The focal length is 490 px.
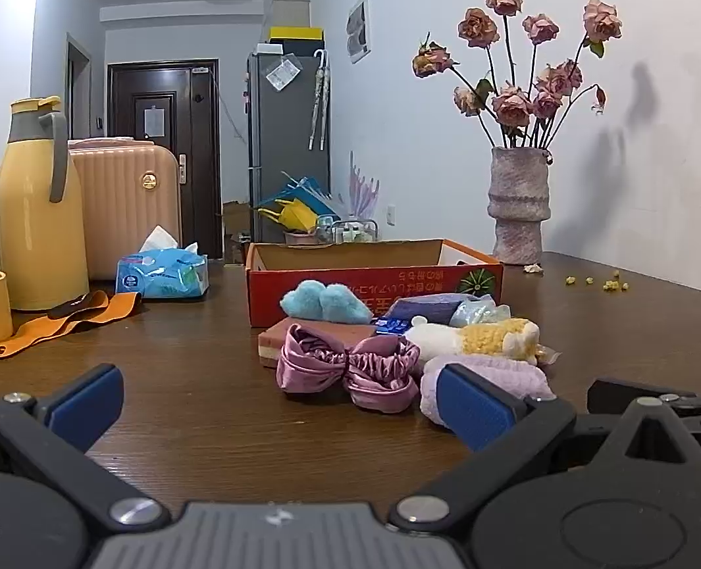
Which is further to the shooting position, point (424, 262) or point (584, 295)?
point (424, 262)

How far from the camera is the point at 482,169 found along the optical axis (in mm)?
1517

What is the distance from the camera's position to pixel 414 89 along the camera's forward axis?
195.2 centimetres

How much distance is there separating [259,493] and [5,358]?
13.97 inches

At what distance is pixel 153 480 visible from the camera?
0.277 metres

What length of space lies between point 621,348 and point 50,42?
3590 mm

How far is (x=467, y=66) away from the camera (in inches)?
59.51

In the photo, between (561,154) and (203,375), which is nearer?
(203,375)

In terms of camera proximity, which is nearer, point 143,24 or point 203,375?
point 203,375

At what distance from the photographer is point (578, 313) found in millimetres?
652

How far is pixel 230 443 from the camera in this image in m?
0.333

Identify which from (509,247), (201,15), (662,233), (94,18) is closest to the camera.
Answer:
(662,233)

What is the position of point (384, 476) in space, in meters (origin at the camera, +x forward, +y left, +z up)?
(0.301, -0.024, -0.123)

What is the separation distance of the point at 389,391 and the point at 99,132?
191.04 inches

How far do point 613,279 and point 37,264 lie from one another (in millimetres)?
963

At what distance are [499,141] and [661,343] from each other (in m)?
1.029

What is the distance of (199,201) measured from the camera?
4881 mm

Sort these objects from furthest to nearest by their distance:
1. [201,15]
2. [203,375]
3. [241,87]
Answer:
1. [241,87]
2. [201,15]
3. [203,375]

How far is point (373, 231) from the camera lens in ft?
8.301

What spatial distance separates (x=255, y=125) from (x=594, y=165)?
8.839 feet

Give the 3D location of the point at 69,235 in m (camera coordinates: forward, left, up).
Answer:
(0.627, 0.404, 0.066)

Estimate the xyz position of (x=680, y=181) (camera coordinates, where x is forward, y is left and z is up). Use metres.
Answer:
(0.773, -0.640, 0.177)

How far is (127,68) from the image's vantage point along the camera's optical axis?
4.370 metres
